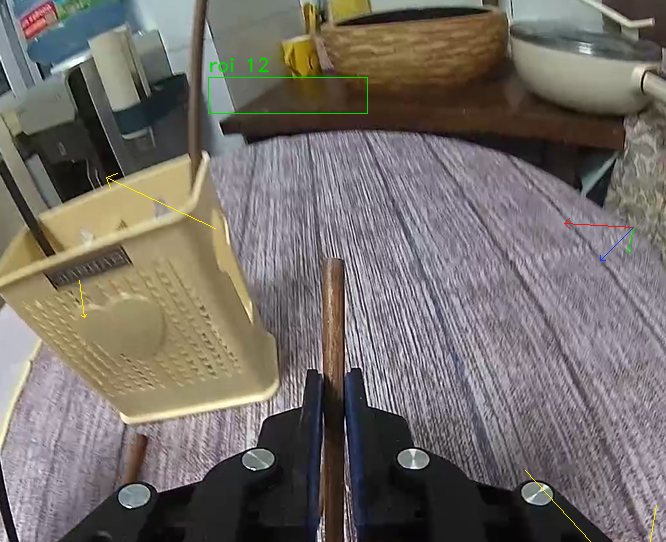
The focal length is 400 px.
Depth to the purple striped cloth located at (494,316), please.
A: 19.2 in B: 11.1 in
B
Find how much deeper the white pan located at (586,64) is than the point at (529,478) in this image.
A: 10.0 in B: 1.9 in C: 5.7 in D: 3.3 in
A
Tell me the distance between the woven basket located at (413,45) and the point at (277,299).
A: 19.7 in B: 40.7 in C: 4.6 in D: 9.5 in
A
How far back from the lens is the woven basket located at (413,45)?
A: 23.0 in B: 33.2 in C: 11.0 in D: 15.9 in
A
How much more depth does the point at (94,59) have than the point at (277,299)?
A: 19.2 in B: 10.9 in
B
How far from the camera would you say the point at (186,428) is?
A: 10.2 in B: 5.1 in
A
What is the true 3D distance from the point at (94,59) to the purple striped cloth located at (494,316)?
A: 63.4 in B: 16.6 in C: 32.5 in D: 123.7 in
C
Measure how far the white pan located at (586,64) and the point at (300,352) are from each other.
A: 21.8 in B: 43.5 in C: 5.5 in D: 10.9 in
A
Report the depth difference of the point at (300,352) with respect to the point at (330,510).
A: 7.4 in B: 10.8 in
A
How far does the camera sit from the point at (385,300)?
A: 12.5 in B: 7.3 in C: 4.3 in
A
